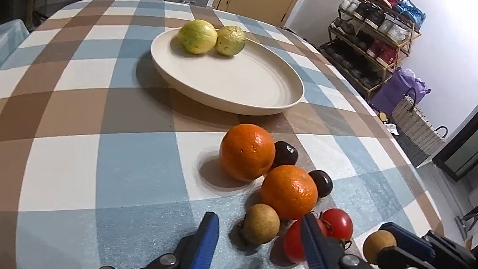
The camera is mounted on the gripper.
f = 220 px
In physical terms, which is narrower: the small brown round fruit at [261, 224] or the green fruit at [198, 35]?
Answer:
The small brown round fruit.
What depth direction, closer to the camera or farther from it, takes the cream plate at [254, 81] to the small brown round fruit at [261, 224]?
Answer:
Closer.
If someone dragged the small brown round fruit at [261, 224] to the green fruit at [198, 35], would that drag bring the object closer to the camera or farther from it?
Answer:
Farther.
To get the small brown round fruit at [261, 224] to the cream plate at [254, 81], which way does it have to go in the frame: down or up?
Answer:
Up.
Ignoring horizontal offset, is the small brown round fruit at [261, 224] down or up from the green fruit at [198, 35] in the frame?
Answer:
Down.
